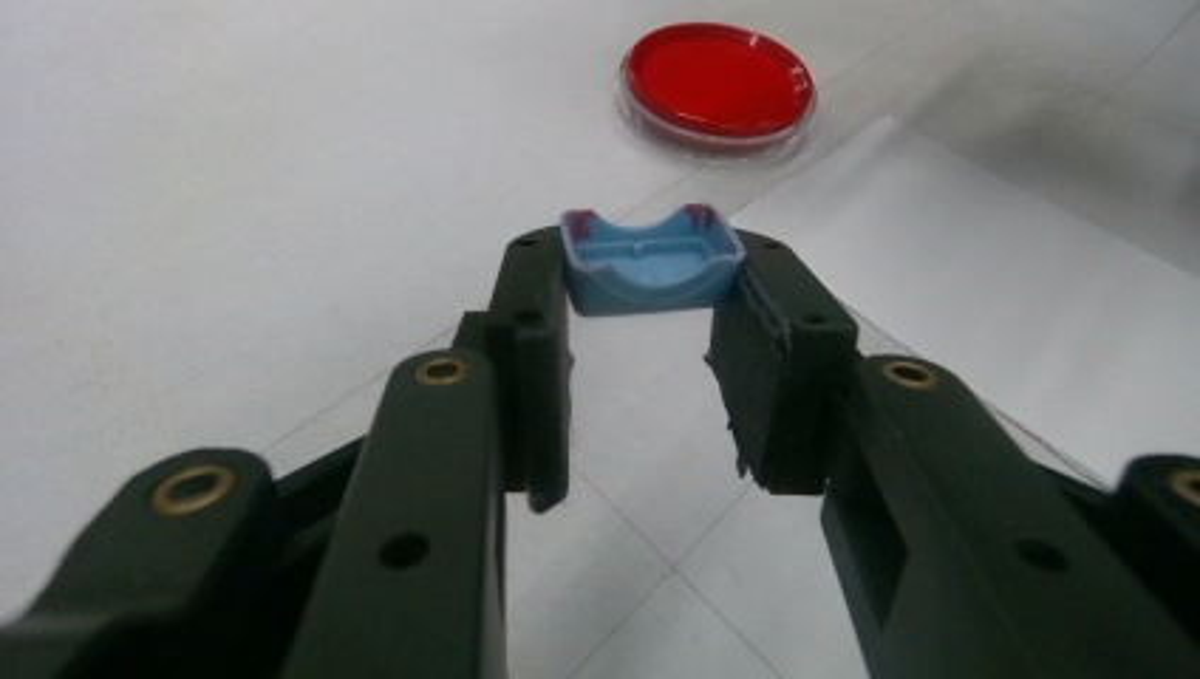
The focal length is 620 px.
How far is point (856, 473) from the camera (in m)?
0.07
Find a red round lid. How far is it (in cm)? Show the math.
Position in the image: (714, 77)
Edge pixels: (626, 61), (812, 98)
Span in the image = √((812 - 626)² + (98 - 61)²) = 190 px
Physical span ≈ 7.5 cm
Distance = focal length × physical span / span in the image = 620 × 7.5 / 190 = 24.5 cm
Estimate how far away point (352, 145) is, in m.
0.23
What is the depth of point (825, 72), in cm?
28.2
